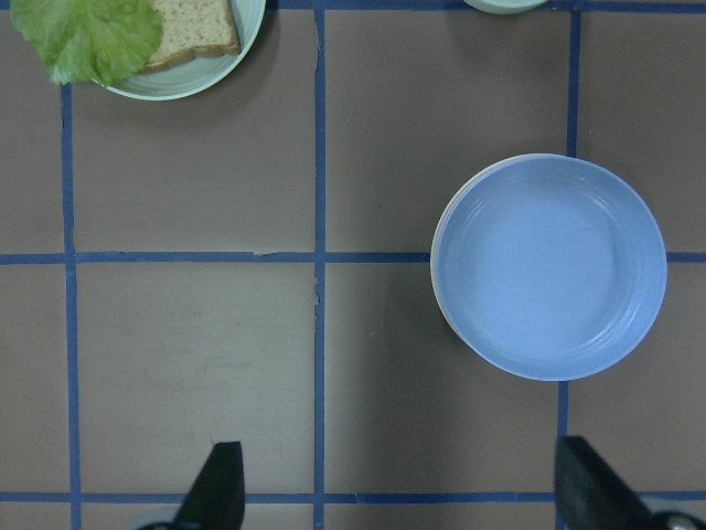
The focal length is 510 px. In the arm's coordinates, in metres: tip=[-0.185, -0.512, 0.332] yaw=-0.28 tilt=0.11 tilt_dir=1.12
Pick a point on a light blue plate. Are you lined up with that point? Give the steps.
Light blue plate: pixel (549, 256)
Where the gripper would land: (365, 324)
Offset right in the picture ≈ 0.180 m
Offset up in the picture ≈ 0.063 m
Picture right, in the arm's axes = (cos(yaw), sin(yaw)) = (cos(-0.28), sin(-0.28)) = (0.961, -0.276)
Picture up, in the arm's axes = (-sin(yaw), cos(yaw)) = (0.276, 0.961)
Move = offset right · picture right + offset up · picture up = 0.180 · (0.961, -0.276) + 0.063 · (0.276, 0.961) = (0.190, 0.011) m
New position = tip + move = (-0.185, -0.512) + (0.190, 0.011) = (0.005, -0.501) m
Distance to move = √(0.190² + 0.011²) = 0.190 m
Lined up (within 0.02 m)? 0.190 ≥ 0.02, so no
